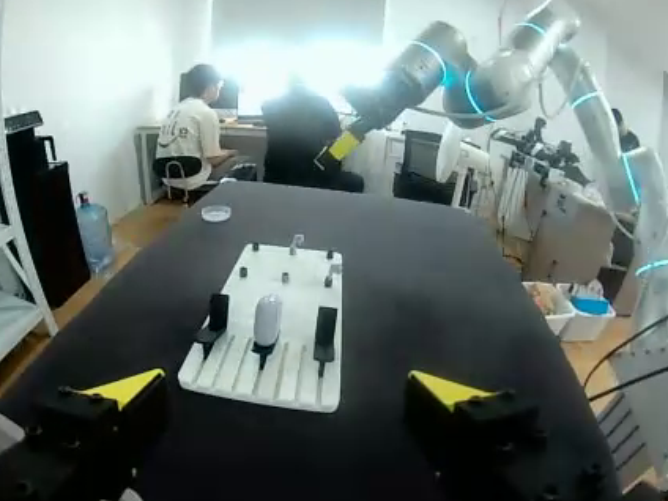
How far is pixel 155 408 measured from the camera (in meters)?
0.08

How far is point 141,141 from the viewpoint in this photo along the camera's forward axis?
2286mm

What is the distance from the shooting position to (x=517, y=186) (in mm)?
2213

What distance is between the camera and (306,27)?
2.44 m

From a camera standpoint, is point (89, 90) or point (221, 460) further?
point (89, 90)

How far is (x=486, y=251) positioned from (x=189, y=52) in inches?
125.65

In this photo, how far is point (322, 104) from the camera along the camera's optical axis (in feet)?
5.90

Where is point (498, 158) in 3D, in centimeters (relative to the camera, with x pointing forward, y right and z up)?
(251.0, 142.6, 77.2)

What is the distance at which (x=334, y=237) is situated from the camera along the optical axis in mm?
619

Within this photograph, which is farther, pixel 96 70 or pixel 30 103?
pixel 96 70

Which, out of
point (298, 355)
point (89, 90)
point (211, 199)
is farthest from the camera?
point (89, 90)

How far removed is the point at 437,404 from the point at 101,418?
8.8 centimetres

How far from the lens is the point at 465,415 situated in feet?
0.23

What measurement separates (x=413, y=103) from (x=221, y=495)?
1.853ft

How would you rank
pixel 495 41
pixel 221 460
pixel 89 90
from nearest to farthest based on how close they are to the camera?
pixel 221 460 → pixel 89 90 → pixel 495 41

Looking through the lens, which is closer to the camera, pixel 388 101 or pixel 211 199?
pixel 388 101

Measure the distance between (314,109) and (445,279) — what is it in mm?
1561

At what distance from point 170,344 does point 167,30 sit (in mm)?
3092

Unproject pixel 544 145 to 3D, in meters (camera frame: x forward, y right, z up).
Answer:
(1.737, 1.369, 0.655)

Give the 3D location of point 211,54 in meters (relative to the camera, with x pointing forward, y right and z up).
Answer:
(2.586, -1.084, 1.875)

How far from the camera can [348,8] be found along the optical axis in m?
2.33

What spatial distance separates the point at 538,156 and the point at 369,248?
1932 millimetres

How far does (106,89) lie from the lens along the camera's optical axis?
175.2 cm
